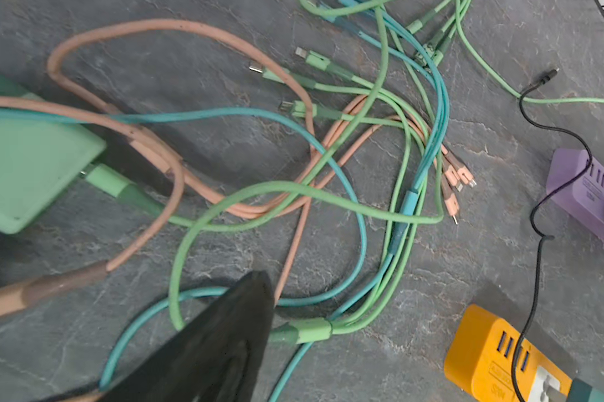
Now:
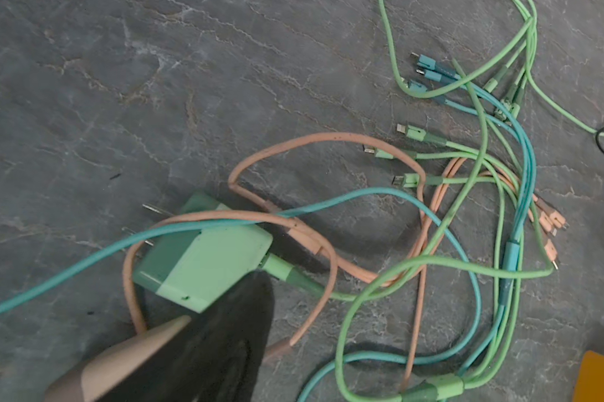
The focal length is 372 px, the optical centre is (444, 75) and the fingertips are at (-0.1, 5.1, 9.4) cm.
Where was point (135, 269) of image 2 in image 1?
out of view
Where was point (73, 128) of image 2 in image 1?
out of view
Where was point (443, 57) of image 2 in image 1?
out of view
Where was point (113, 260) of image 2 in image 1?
out of view
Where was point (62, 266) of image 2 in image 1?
out of view
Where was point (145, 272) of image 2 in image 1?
out of view
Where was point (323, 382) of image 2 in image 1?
[160, 316]
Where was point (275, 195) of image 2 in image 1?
[123, 100]
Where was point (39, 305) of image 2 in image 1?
out of view
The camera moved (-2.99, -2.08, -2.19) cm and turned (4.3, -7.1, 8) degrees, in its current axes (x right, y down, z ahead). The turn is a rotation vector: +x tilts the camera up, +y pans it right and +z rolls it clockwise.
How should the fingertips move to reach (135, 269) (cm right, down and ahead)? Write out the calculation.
Same point in image 1: out of view, so can't triangulate
Estimated depth ≈ 16.8 cm
Right of the camera ≈ -14.0 cm
Down from the camera ≈ 8.2 cm
From the fingertips = (right, down, depth) - fingertips = (-14.0, 8.2, 16.8) - (-0.1, 5.1, 9.4) = (-13.9, 3.1, 7.4) cm
Would the fingertips close on that exact spot? no
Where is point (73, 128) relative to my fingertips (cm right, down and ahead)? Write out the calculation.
Same point in image 1: out of view, so can't triangulate
Estimated depth ≈ 18.5 cm
Right of the camera = (x - centre x) × depth / focal length = (73 - 444) × 18.5 / 372 = -18.5 cm
Down from the camera = (y - centre y) × depth / focal length = (128 - 75) × 18.5 / 372 = 2.6 cm
From the fingertips = (right, down, depth) - fingertips = (-18.5, 2.6, 18.5) - (-0.1, 5.1, 9.4) = (-18.4, -2.5, 9.1) cm
Would the fingertips close on that exact spot? no
